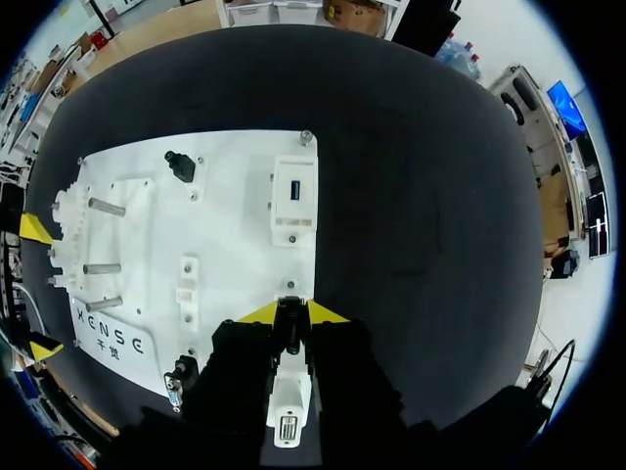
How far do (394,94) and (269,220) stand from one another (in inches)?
7.27

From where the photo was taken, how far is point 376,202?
0.503 feet

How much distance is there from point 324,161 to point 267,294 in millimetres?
108

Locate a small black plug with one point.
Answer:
(291,338)

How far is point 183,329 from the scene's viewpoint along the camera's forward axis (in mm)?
128

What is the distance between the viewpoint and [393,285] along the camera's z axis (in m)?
0.146

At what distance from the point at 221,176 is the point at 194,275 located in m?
0.076

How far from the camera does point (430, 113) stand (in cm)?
17.0

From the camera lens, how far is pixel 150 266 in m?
0.132

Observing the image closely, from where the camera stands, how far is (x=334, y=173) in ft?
0.507

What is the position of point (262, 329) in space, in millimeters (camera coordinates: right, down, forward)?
(-16, 39, 74)

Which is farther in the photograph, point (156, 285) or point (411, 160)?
point (411, 160)

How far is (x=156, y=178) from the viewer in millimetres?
141

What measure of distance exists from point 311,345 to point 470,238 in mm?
186

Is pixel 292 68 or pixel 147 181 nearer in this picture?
pixel 147 181

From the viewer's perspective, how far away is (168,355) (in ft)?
0.406

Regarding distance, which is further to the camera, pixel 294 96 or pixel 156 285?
pixel 294 96

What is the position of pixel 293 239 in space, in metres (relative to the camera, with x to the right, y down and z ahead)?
(-0.006, 0.007, 0.138)
